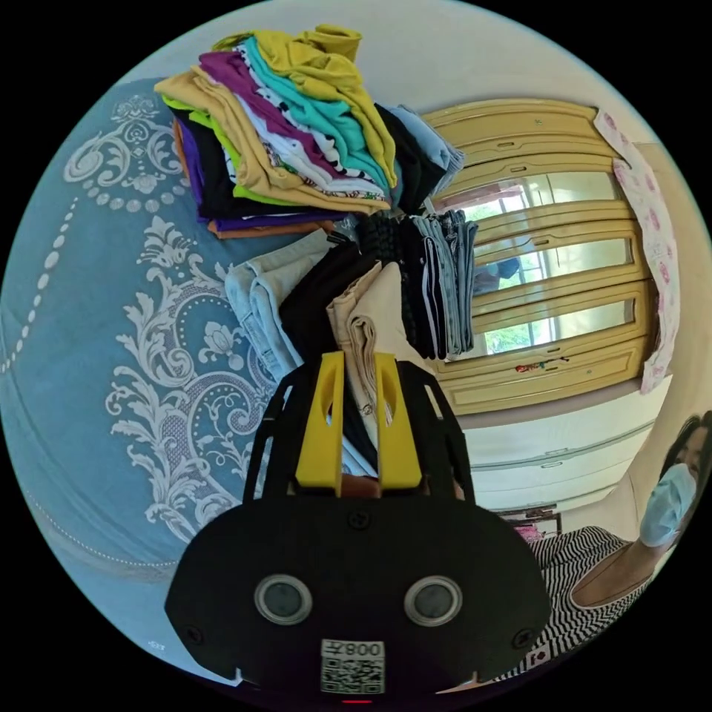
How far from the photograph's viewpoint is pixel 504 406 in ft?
4.417

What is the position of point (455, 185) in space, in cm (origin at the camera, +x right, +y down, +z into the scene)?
(48.4, -90.6, 76.3)

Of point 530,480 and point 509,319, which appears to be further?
point 530,480

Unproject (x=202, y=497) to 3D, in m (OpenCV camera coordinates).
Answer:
(-0.165, 0.140, 0.152)

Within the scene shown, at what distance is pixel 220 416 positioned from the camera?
19.6 centimetres

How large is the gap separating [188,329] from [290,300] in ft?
0.394

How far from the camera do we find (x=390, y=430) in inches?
3.07

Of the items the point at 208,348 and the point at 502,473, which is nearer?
the point at 208,348

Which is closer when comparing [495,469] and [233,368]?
[233,368]

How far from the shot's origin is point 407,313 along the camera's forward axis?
1.951 ft

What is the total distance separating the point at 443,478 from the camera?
0.062m

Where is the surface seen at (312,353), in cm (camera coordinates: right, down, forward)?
(-4.9, -1.1, 21.2)

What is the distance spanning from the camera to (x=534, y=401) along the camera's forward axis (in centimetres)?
117.7

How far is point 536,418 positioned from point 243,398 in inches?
67.74

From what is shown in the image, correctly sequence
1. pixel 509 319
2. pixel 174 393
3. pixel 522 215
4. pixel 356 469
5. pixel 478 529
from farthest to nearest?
1. pixel 509 319
2. pixel 522 215
3. pixel 356 469
4. pixel 174 393
5. pixel 478 529

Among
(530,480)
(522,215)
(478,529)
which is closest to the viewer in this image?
(478,529)

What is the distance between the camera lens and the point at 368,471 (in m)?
0.331

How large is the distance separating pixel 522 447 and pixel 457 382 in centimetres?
88.8

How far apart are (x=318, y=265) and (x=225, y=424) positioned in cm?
23.8

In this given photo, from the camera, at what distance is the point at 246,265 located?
21.5cm

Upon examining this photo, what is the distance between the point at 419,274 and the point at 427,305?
3.59 inches

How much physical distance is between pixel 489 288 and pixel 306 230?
3.548 feet

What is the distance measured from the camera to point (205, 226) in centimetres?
19.5
